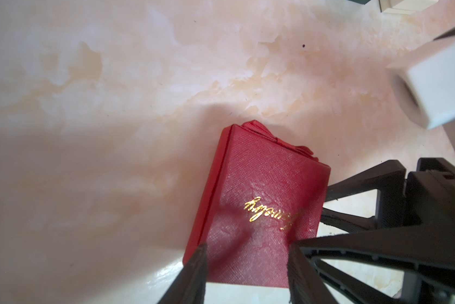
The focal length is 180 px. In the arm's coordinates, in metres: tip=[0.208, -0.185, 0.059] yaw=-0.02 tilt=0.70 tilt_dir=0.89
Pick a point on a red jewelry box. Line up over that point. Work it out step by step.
Red jewelry box: at (260, 209)
Spot straight below the gripper: (241, 243)
Gap right in the picture: about 0.011 m
Gap up in the picture: about 0.017 m
Picture right, in the arm's axes = (cos(yaw), sin(yaw)) = (cos(-0.02), sin(-0.02)) = (1.000, -0.020)
Picture up, in the arm's axes = (-sin(yaw), cos(yaw)) = (0.020, 1.000)
Move = gap right * picture right + gap up * picture up = 0.011 * (1.000, -0.020) + 0.017 * (0.020, 1.000) = (0.011, 0.017) m
New position = tip + move = (0.208, -0.185) + (0.011, 0.017) = (0.219, -0.168) m
Length of the move = sqrt(0.011^2 + 0.017^2) = 0.02025 m
Already lined up (within 0.02 m)? 0.02025 >= 0.02, so no
